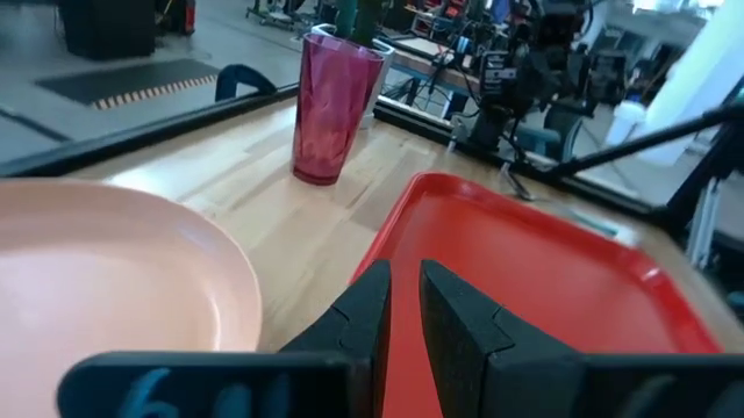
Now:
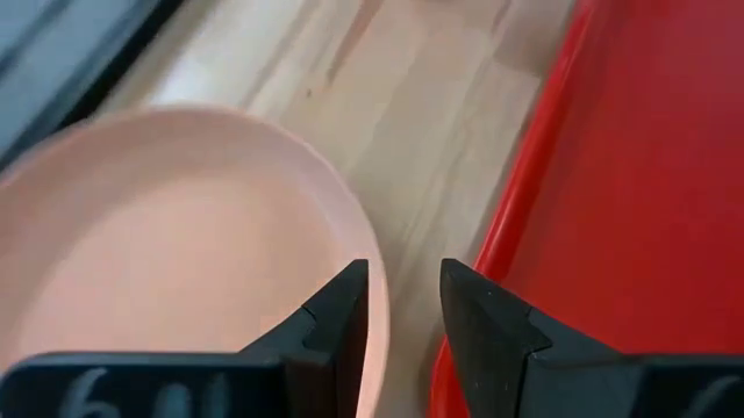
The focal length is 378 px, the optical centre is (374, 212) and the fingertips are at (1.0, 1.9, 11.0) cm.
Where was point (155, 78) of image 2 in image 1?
[101, 177]
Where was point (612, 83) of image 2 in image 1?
[422, 241]
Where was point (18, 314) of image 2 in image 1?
out of view
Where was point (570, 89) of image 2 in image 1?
[397, 233]
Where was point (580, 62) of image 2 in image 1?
[402, 220]
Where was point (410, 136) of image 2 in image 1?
[287, 248]
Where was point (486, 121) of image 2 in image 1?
[343, 247]
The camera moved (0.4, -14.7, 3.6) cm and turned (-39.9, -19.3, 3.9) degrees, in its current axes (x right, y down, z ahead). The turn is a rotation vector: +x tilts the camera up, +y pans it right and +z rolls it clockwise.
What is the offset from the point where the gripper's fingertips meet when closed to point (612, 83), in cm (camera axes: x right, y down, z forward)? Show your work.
In image 1: (422, 241)
Lens distortion: small
Corrected for the turn = (422, 241) rotated by (39.9, 19.3, -3.9) degrees = (591, -89)
Parallax in y = -89 - 83 = -172 px
Pixels from centre = -89 - 212 = -301 px
Depth = (focal length × move down - pixels from centre × move ahead) / parallax = (378 × (-14.7) - (-301) × 3.6) / (-172) = (-5556.6 - (-1083.6)) / (-172) = -4473 / (-172) = 26.0 cm
Right of the camera ≈ 16.6 cm
Down from the camera ≈ -9.0 cm
From the fingertips = (right, down, depth) - fingertips = (16.6, -9.0, 26.0) - (1.0, 1.9, 11.0) = (15.6, -10.9, 15.0) cm
Is that point where the fingertips would close? no
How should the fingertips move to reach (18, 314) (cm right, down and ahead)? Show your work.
In image 1: out of view, so can't triangulate
Depth ≈ 22.5 cm
Right of the camera ≈ -21.5 cm
Down from the camera ≈ 6.1 cm
From the fingertips = (right, down, depth) - fingertips = (-21.5, 6.1, 22.5) - (1.0, 1.9, 11.0) = (-22.5, 4.2, 11.5) cm
Is that point where the fingertips would close? no
